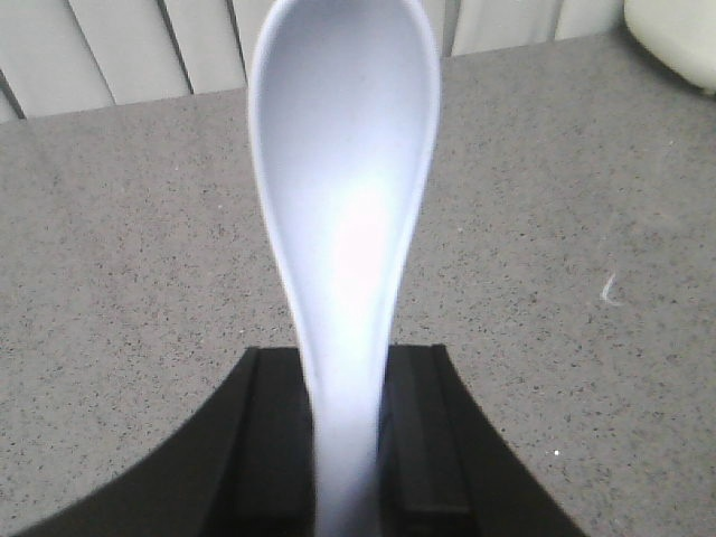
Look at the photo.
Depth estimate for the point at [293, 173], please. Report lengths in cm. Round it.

about 11 cm

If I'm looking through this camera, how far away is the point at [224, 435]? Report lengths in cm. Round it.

about 8 cm

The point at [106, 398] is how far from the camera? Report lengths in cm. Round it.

about 38 cm

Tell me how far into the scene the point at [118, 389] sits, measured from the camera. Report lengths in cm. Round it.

about 38 cm

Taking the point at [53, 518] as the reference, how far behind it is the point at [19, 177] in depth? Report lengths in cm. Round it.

about 48 cm

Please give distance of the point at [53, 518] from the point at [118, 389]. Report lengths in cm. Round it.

about 35 cm

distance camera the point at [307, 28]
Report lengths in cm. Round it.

about 11 cm

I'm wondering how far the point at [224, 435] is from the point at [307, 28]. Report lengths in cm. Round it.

about 7 cm

